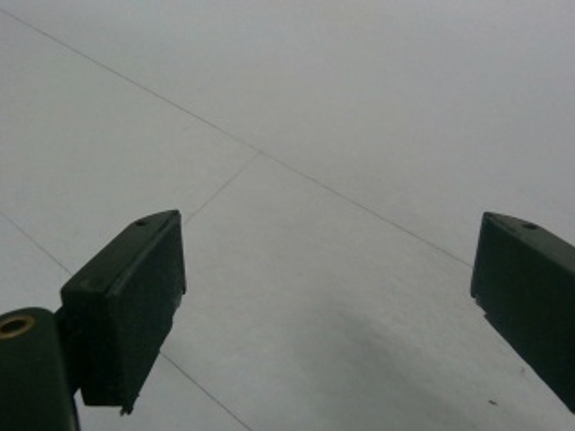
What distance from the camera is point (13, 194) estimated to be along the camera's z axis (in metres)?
0.171

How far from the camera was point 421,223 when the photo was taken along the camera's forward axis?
16.3cm

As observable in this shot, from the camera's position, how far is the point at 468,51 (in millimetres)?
236

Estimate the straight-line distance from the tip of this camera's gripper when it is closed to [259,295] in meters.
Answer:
0.045

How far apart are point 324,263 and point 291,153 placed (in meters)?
0.060

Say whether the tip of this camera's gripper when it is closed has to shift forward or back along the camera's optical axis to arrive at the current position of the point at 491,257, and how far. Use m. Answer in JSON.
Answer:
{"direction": "back", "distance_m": 0.028}

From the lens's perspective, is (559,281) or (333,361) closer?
(559,281)

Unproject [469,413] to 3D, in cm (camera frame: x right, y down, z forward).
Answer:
(5.8, 6.3, 12.2)

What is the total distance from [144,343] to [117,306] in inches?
0.59

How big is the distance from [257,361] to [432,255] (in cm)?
7.9

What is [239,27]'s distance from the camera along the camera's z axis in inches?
9.85

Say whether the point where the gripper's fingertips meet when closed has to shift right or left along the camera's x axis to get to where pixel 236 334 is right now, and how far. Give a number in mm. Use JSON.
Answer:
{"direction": "left", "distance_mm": 28}

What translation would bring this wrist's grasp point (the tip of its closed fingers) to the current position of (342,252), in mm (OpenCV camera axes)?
(12, 8, 43)

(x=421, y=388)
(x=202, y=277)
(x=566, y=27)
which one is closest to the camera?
(x=421, y=388)

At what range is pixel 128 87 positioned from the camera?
21.4cm

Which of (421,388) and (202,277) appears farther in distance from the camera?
(202,277)

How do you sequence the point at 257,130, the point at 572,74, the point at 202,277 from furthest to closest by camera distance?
the point at 572,74
the point at 257,130
the point at 202,277

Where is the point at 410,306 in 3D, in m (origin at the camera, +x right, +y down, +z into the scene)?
(0.045, 0.033, 0.143)

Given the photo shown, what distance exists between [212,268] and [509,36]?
0.779ft

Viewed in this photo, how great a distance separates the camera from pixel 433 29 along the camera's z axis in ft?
0.822

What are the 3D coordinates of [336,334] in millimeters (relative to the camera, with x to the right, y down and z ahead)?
(17, 42, 137)

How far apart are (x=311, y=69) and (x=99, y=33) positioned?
0.451ft

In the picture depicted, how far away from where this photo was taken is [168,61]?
8.96 inches

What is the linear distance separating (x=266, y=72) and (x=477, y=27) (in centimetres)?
14.5

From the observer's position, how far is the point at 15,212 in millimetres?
166

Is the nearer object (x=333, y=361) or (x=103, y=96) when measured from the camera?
(x=333, y=361)

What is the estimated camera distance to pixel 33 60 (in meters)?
0.229
